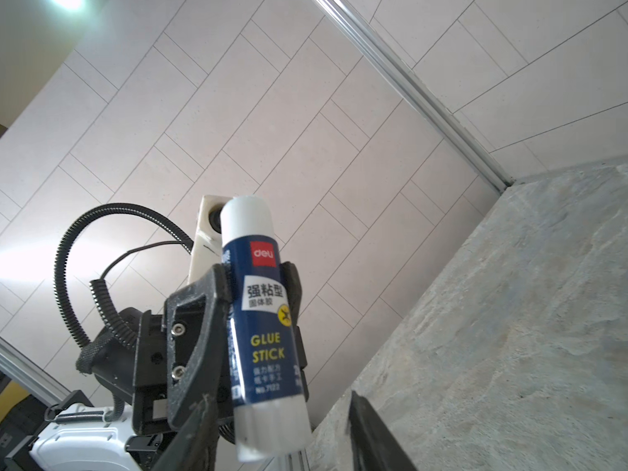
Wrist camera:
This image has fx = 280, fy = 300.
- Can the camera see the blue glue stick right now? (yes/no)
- yes
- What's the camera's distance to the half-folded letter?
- no half-folded letter in view
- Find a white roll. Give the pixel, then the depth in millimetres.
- no white roll visible
